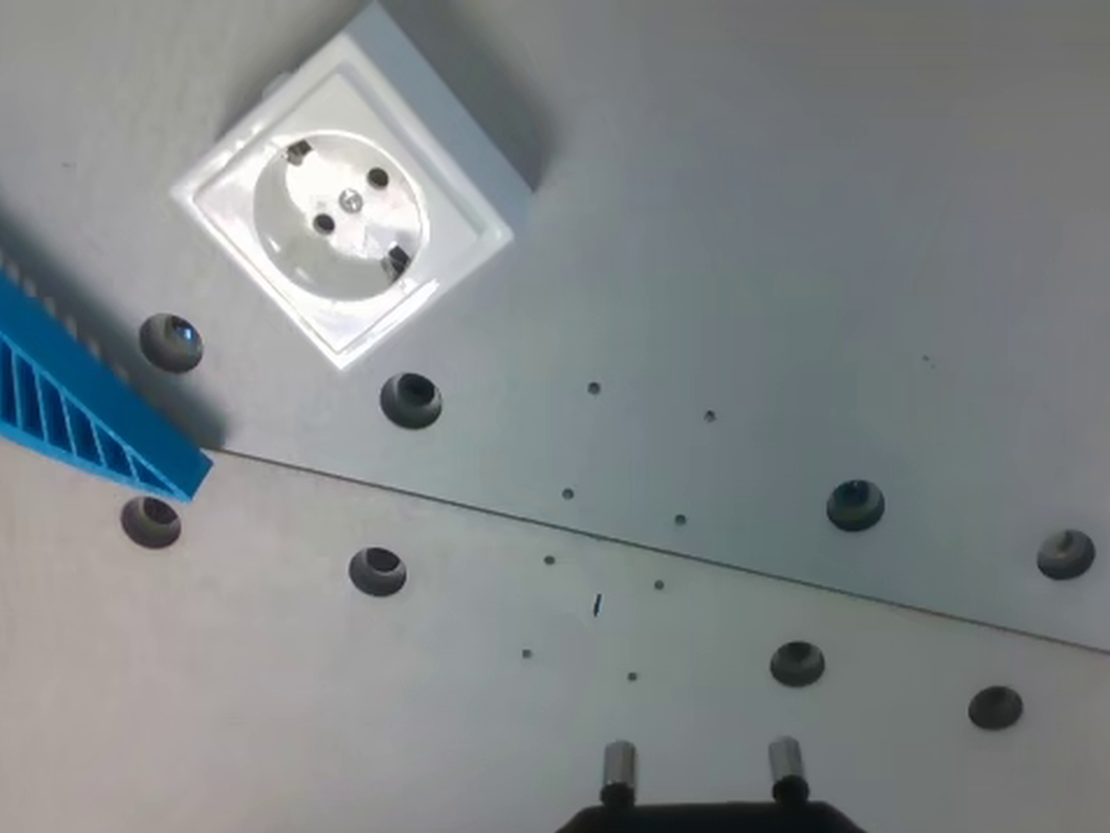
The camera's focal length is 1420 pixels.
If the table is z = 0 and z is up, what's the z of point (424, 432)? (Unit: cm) Relative to the table, the height of point (424, 432) is 0.0 centimetres.
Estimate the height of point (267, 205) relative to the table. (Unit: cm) Point (267, 205) is 4.6 centimetres above the table.
